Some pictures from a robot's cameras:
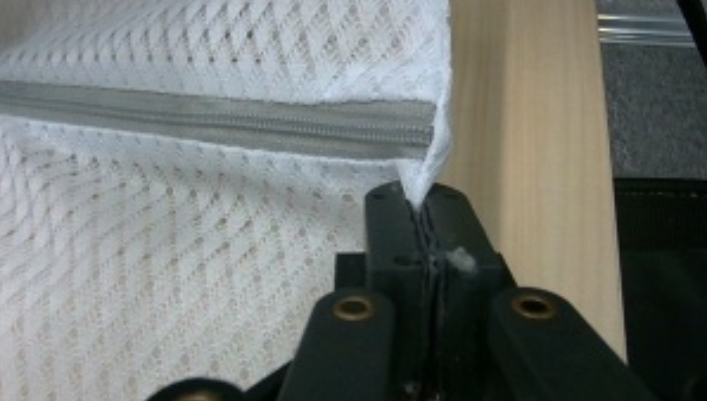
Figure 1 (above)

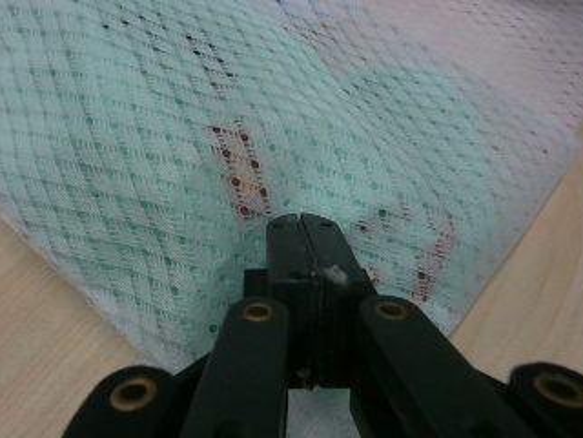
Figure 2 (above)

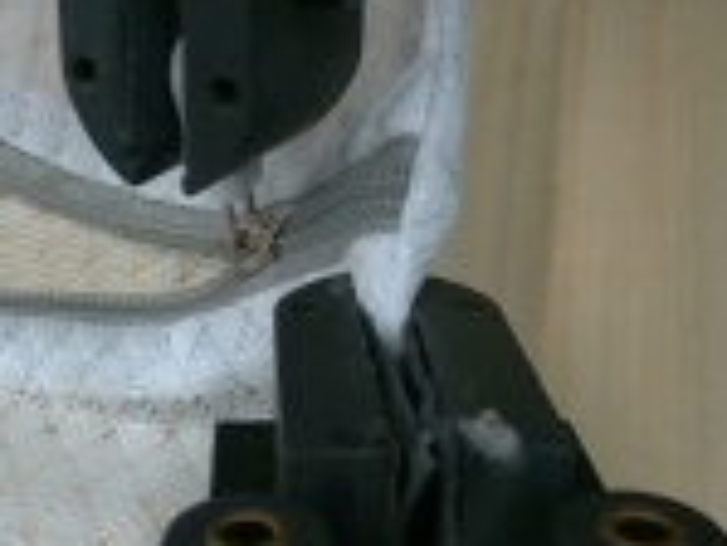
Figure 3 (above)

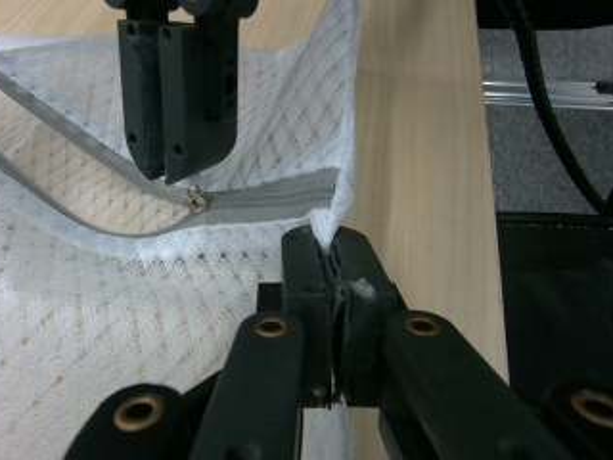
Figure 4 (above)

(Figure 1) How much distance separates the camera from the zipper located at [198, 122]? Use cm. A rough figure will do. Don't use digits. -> fourteen centimetres
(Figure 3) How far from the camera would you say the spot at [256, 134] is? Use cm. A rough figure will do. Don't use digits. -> ten centimetres
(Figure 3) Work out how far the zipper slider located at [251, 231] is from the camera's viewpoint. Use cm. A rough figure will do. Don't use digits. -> thirteen centimetres
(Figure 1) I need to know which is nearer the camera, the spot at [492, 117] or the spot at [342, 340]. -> the spot at [342, 340]
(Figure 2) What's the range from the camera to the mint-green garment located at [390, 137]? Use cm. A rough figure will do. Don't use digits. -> fifteen centimetres
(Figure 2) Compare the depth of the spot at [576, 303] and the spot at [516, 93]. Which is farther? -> the spot at [516, 93]
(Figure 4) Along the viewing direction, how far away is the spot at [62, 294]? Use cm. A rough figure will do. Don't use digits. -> thirteen centimetres
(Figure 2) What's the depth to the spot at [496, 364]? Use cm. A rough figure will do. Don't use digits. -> twelve centimetres
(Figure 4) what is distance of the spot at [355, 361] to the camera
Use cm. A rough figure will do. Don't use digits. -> seven centimetres
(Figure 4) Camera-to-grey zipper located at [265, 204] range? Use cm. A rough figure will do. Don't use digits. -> thirteen centimetres
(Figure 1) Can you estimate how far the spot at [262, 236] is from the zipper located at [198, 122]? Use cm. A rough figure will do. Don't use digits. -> four centimetres
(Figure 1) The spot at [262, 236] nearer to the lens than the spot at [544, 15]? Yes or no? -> yes
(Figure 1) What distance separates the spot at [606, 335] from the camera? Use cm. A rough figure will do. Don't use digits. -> twelve centimetres
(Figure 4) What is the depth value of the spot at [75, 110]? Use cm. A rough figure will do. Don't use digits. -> sixteen centimetres
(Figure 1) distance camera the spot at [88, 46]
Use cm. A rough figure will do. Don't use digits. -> sixteen centimetres
